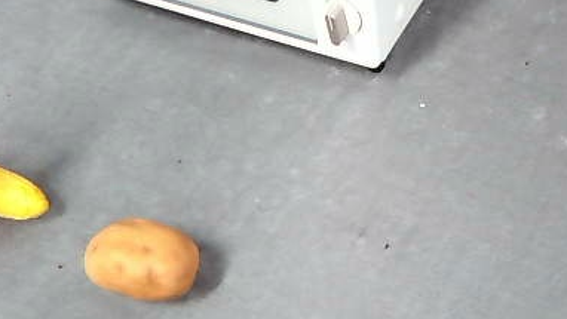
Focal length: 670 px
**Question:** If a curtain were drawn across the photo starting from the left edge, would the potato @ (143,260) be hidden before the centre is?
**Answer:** yes

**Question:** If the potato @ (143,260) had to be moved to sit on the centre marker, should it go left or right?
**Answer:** right

